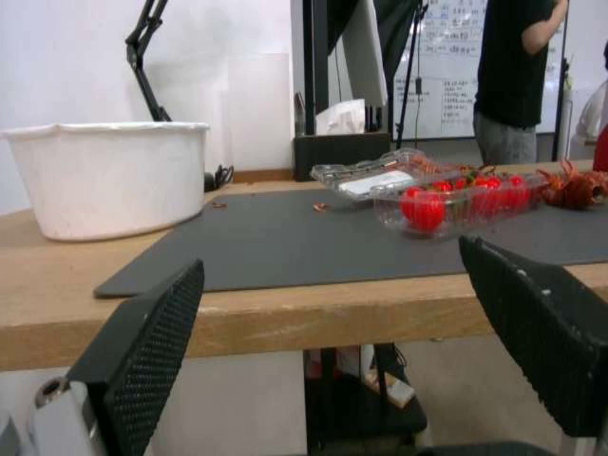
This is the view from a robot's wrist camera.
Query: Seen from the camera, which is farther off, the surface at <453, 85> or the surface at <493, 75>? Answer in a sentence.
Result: I'd go with the surface at <453, 85>.
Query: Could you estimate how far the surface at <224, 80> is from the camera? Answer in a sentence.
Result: I'd say 78.3 cm.
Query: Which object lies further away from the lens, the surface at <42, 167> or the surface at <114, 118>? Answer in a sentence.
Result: It's the surface at <114, 118>.
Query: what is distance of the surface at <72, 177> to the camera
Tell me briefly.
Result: Roughly 32.9 cm from the viewpoint.
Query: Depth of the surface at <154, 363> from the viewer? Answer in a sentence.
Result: Its depth is about 8.0 cm.
